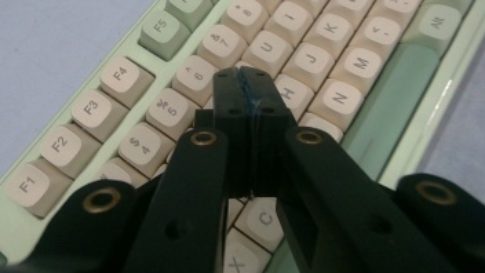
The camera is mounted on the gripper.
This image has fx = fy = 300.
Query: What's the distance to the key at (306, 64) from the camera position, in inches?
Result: The camera is 5.1 inches from the key at (306, 64).
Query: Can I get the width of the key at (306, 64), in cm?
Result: About 1.6 centimeters, judging by the image.
